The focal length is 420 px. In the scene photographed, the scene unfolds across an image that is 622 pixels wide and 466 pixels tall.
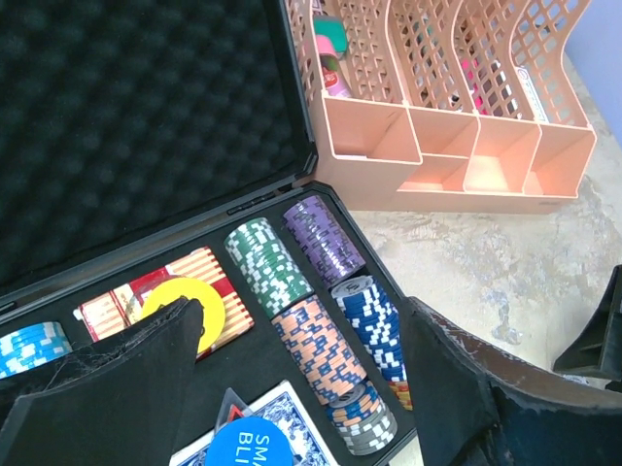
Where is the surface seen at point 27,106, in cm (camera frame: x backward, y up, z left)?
(-25.4, 7.7, 17.1)

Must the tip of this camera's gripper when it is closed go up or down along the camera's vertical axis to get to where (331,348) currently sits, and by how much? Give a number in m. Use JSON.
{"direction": "down", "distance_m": 0.052}

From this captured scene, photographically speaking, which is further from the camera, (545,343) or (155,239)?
(545,343)

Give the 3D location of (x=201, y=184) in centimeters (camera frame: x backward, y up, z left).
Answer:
(-32.4, 3.7, 8.4)

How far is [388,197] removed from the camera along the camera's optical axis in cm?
40.6

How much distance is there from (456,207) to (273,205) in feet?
0.725

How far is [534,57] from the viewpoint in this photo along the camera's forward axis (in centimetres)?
52.8

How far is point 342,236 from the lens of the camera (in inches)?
12.86

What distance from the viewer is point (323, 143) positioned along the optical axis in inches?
13.76

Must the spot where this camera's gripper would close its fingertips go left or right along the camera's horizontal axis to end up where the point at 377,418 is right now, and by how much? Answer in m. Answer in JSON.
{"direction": "right", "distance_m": 0.049}

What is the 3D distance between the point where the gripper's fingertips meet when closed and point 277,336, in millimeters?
153

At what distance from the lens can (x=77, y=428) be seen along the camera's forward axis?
0.240 feet

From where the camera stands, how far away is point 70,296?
0.264m

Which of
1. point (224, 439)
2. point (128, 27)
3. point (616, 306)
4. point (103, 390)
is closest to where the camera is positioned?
point (103, 390)

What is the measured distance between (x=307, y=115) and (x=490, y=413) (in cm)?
30.2

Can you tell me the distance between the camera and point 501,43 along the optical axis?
49.4cm

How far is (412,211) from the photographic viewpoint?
444mm

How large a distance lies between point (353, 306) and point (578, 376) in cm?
22.5

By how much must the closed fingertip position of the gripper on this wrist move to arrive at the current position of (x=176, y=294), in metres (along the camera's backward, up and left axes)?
(-0.114, -0.012, 0.080)

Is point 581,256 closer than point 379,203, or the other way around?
point 379,203

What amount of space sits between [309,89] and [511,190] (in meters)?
0.254

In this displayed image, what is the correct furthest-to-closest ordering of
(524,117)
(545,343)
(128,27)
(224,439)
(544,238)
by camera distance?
(544,238), (524,117), (545,343), (128,27), (224,439)

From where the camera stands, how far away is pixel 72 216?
0.279 metres

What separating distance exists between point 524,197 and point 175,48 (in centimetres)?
37.4

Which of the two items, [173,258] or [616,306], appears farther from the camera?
[616,306]

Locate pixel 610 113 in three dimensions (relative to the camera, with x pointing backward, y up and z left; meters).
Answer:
(-0.652, 0.192, -0.479)

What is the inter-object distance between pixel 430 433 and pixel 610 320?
12.82 inches
